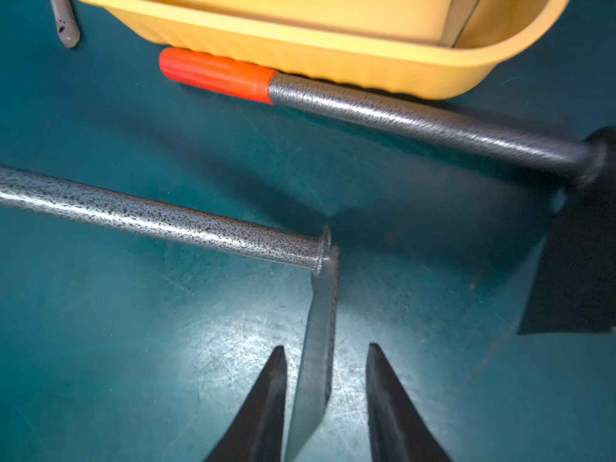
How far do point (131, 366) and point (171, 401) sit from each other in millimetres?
48

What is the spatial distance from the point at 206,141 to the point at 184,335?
0.538ft

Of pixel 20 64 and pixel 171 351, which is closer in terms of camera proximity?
pixel 171 351

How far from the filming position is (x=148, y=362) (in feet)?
0.787

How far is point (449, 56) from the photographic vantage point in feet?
0.441

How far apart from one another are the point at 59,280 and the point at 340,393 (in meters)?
0.286

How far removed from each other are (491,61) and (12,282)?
44.3 cm

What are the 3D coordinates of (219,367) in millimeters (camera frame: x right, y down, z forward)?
(-74, 107, 226)

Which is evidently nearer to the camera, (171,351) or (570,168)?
(570,168)

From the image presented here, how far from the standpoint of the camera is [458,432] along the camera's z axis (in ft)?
0.608

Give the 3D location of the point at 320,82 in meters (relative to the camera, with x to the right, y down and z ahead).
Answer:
(0.010, -0.108, 0.199)

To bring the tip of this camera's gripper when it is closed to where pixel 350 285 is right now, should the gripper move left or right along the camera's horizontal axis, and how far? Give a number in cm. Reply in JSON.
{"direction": "right", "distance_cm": 2.5}

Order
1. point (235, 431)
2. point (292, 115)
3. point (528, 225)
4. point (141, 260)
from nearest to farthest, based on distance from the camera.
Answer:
point (235, 431)
point (528, 225)
point (292, 115)
point (141, 260)

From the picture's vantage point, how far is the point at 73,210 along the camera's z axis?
0.151 meters

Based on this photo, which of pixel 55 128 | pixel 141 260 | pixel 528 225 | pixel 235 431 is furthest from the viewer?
pixel 55 128

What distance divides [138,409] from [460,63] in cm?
34.3

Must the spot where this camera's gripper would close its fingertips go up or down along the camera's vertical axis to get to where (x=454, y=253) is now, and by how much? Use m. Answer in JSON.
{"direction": "up", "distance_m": 0.033}

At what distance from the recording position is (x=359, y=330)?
8.03 inches

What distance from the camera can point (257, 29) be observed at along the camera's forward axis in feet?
0.522

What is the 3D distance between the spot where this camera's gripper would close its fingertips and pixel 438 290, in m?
0.134

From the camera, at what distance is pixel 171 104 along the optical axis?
10.04 inches

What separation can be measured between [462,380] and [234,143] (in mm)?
257

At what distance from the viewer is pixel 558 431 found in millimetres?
173

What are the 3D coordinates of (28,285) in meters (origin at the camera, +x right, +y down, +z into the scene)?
(-0.278, 0.050, 0.273)

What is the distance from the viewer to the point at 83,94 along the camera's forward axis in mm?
278

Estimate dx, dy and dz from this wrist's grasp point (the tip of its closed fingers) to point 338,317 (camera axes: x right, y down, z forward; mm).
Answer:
(15, 16, 113)
